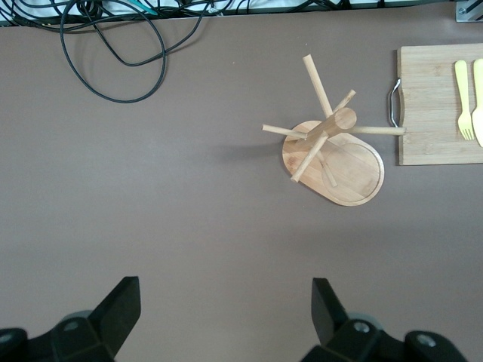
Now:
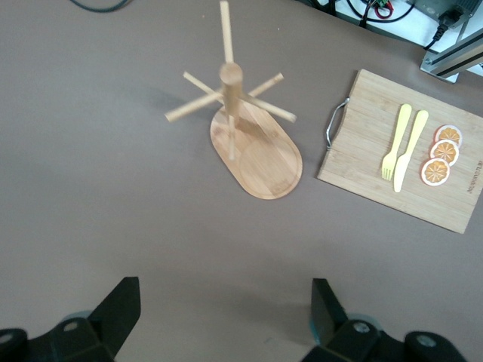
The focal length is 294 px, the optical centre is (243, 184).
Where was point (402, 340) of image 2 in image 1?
on the gripper
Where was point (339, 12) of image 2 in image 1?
[354, 3]
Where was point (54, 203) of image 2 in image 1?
[170, 285]
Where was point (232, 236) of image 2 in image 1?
[342, 251]
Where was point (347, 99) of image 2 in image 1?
[398, 81]
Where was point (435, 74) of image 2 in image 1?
[474, 20]
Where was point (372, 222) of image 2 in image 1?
[469, 184]
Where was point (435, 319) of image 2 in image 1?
out of view
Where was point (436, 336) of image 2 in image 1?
on the gripper
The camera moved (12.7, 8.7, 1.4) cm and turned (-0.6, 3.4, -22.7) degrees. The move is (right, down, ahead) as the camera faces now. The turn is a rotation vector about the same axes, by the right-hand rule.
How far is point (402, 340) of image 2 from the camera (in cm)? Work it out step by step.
In image 1: it moves with the camera, so can't triangulate
Depth ≈ 60.1 cm
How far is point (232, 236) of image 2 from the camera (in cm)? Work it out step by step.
In image 1: (342, 251)
Lens distortion: small
Without the rotation = (342, 251) rotated by (0.6, -3.4, 22.7) degrees = (291, 276)
Disparity in x = 291 − 232 = 59 px
Pixels from centre = 291 − 243 = 48 px
Depth = (focal length × move right − pixels from centre × move ahead) / disparity = (294 × 12.7 − 48 × 1.4) / 59 = (3733.8 − 67.2) / 59 = 3666.6 / 59 = 62.1 cm
